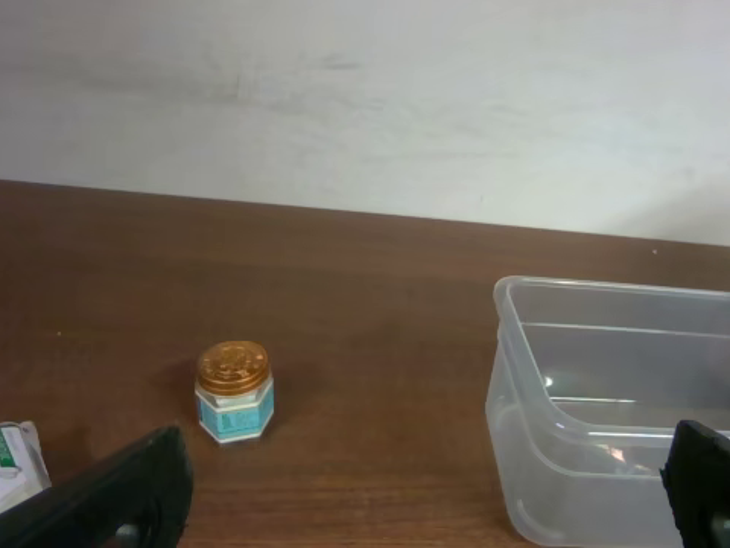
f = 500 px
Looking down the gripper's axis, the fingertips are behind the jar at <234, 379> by 15.1 centimeters.
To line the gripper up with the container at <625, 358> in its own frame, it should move 13.7 centimeters to the right and 13.5 centimeters down.
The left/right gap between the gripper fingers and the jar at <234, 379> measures 11.1 centimeters to the left.
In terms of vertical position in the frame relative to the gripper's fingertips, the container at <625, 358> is further up.
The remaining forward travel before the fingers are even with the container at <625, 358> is 21.8 centimeters.
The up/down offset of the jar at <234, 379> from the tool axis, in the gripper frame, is 10.2 centimeters down.
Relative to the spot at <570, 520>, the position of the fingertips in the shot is higher.
